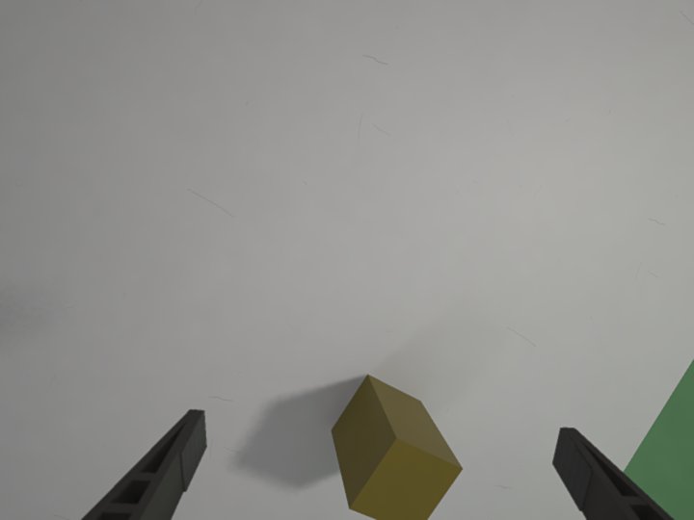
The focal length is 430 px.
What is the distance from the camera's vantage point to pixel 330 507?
32.1cm

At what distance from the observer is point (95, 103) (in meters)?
0.233

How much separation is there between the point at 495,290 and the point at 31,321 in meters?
0.293

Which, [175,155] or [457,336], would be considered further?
[457,336]

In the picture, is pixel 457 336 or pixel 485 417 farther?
pixel 485 417

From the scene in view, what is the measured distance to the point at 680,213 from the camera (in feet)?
1.033

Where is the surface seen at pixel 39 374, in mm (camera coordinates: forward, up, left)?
(261, -69, 186)

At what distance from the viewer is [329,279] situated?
0.918 feet

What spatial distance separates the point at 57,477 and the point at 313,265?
0.702 feet

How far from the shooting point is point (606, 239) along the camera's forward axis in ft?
1.014

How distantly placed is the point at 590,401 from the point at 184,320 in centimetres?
31.0

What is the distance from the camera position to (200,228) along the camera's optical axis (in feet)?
0.847

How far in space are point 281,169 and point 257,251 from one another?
5.2 centimetres

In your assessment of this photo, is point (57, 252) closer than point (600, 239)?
Yes

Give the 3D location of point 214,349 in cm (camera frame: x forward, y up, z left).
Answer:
(27.7, -5.7, 8.5)

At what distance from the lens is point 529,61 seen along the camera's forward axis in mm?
269

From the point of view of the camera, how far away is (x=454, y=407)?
1.049 ft

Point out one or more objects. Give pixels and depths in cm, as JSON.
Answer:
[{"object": "block", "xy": [391, 455], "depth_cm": 23.5}]
